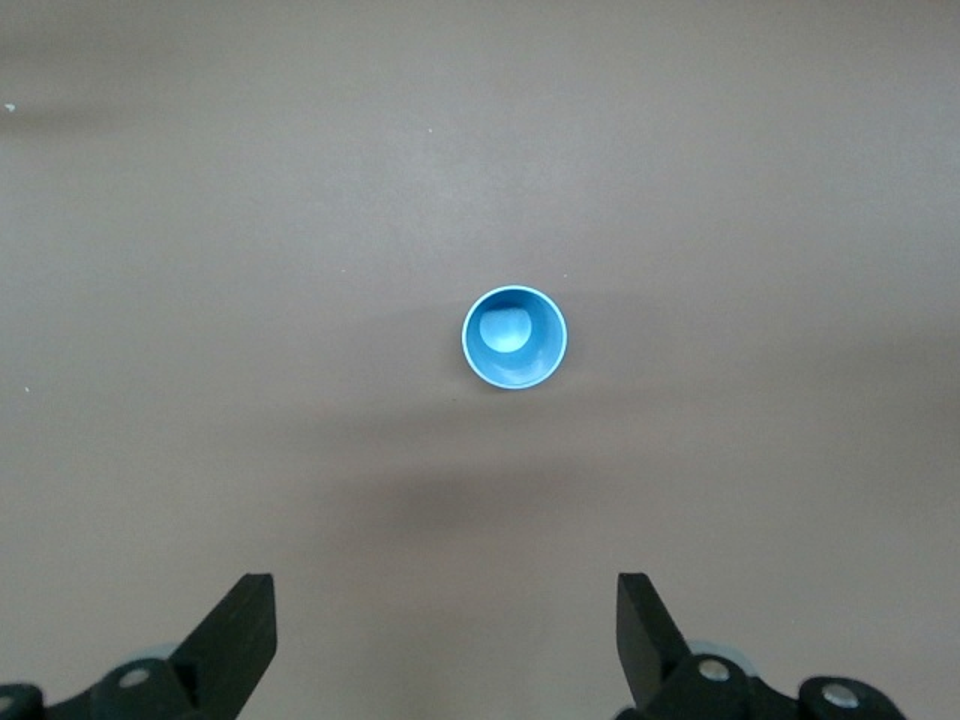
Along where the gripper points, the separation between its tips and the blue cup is 37cm.
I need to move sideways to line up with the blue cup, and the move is 4cm to the right.
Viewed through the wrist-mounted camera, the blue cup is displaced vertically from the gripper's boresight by 6cm up.
